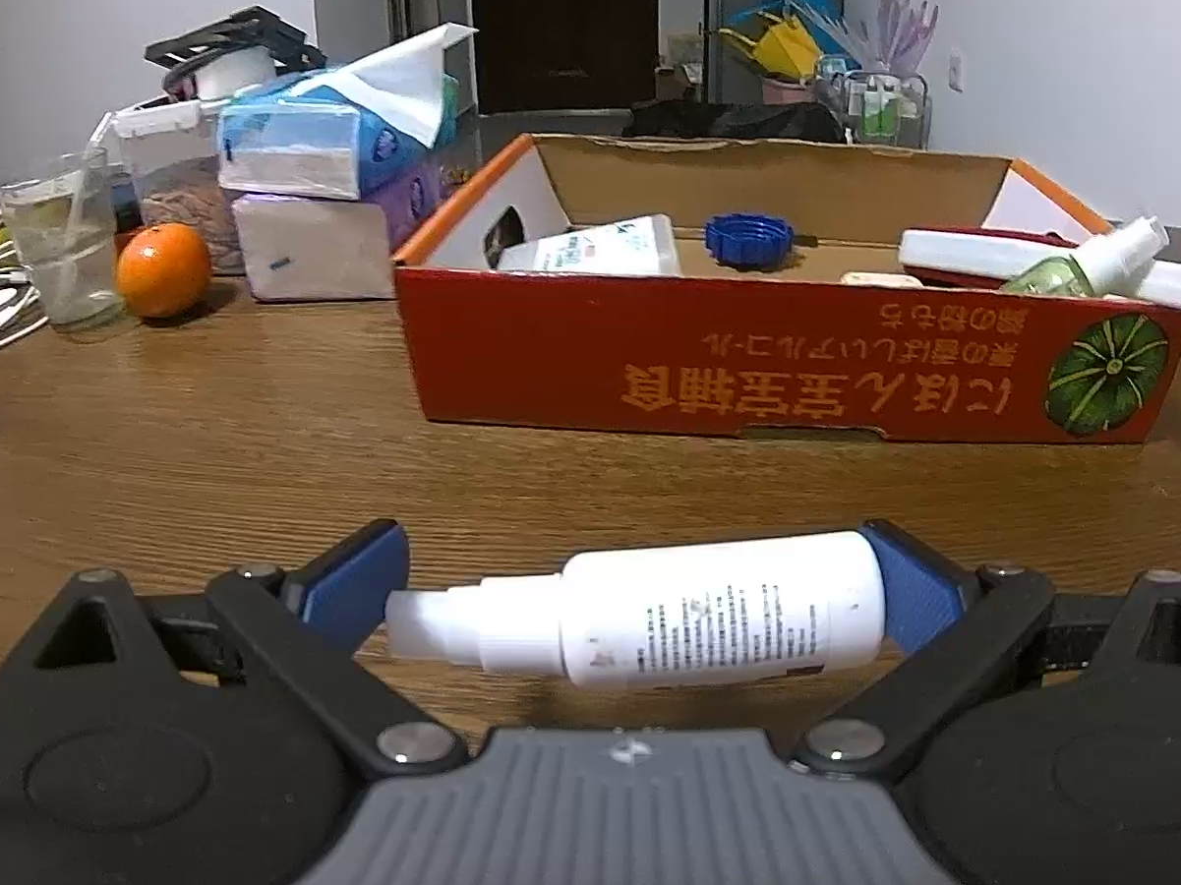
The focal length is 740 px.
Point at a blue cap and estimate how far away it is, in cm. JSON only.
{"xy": [748, 235], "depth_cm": 45.1}
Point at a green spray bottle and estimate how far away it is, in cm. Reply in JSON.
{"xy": [1091, 263], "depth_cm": 24.2}
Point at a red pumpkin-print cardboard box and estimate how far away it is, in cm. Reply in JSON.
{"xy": [796, 371], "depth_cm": 26.7}
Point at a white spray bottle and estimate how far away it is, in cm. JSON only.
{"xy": [648, 626], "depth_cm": 12.3}
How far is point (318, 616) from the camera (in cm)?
10.1
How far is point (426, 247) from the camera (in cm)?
28.7
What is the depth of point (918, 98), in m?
1.789
